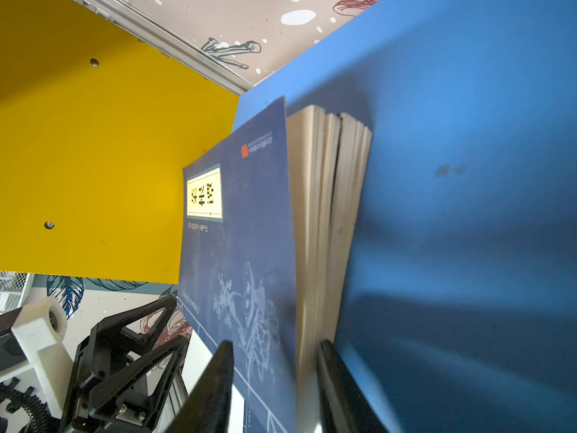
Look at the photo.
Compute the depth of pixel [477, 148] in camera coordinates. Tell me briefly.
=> About 83 millimetres.
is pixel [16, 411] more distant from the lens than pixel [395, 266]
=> Yes.
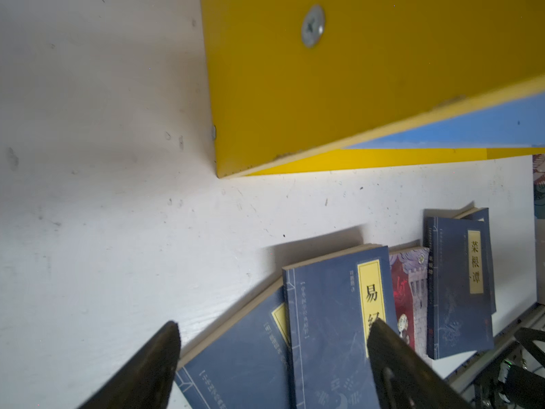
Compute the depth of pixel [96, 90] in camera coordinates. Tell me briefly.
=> About 160 millimetres.
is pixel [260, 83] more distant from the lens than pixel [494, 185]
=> No.
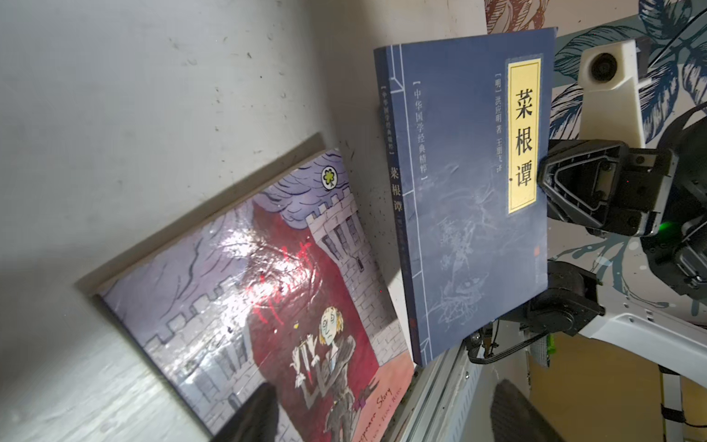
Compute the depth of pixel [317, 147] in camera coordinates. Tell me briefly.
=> About 203 millimetres.
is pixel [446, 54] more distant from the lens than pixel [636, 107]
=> No.
